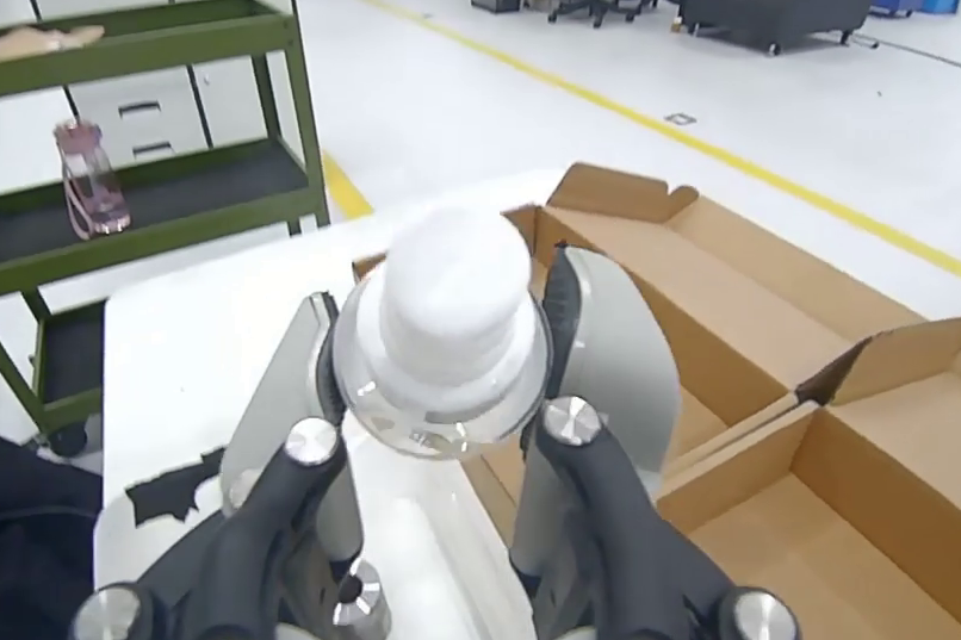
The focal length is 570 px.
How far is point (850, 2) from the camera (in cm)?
325.7
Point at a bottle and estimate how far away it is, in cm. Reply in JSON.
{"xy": [95, 207], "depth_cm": 101.7}
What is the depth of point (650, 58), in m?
3.309
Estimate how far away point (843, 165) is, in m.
2.147
